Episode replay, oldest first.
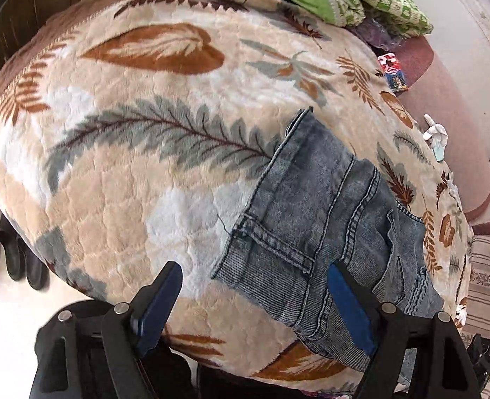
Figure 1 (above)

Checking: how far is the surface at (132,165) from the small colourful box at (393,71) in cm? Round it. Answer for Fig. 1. approximately 68 cm
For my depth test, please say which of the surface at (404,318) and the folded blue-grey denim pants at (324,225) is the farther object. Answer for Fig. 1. the folded blue-grey denim pants at (324,225)
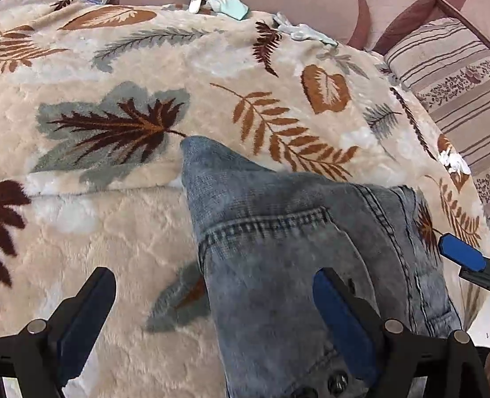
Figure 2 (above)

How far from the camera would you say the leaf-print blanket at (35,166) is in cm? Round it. approximately 16 cm
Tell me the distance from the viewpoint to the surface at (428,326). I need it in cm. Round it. approximately 16 cm
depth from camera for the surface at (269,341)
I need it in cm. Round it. approximately 12 cm
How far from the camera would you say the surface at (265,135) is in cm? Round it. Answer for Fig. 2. approximately 28 cm
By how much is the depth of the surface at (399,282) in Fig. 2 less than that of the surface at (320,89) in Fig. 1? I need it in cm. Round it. 12 cm
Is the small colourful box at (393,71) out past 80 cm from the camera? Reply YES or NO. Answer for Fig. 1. NO
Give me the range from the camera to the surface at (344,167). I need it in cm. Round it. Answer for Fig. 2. approximately 30 cm
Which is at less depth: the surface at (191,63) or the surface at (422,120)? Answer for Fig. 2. the surface at (191,63)
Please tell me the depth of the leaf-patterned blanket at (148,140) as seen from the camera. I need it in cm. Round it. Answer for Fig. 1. approximately 16 cm
